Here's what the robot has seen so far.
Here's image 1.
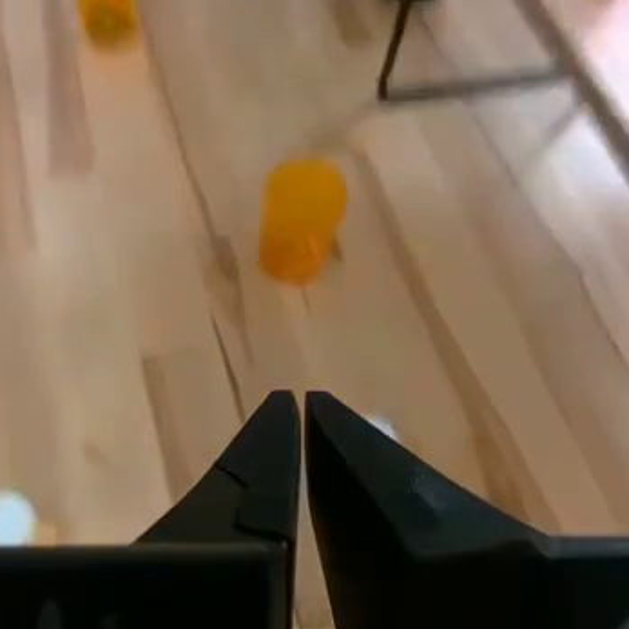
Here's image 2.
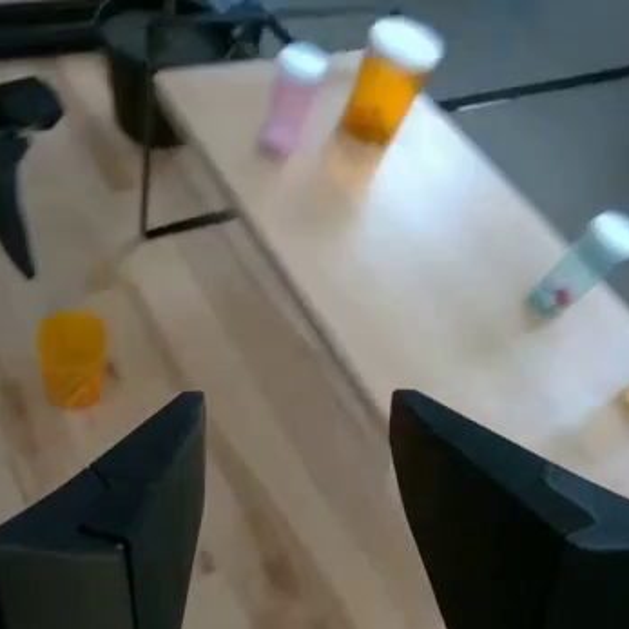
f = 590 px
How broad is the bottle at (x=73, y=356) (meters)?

0.041 meters.

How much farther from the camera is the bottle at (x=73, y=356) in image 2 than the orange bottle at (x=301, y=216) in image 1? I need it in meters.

0.055 meters.

